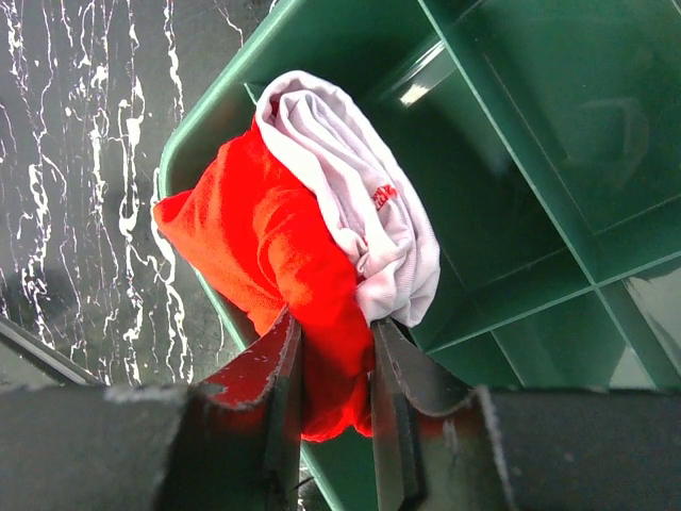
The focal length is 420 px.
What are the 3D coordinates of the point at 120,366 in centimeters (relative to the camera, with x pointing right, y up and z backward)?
(-21.1, -10.0, -38.9)

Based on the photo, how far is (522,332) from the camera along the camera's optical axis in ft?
0.65

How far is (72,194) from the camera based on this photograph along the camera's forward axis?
353 millimetres

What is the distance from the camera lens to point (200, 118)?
6.02 inches

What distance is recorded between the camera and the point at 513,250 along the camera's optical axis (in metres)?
0.19

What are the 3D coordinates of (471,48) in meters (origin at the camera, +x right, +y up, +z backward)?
(0.050, 0.084, -0.163)

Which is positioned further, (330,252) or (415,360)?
(330,252)

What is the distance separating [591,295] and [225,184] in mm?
157

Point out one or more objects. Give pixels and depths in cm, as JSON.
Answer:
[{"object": "red underwear", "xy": [266, 245], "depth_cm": 12.6}, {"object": "green divided tray", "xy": [510, 138], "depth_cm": 12.6}]

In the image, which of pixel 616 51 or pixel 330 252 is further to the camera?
pixel 616 51

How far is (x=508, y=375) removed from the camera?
0.651ft

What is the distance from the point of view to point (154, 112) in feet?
0.92

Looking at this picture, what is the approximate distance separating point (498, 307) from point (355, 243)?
0.07 metres

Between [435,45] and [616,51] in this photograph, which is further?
[435,45]

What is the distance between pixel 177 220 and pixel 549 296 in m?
0.12

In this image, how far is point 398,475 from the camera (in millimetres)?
73

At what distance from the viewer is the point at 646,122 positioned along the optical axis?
15.5 cm

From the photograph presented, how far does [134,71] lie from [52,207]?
0.17m
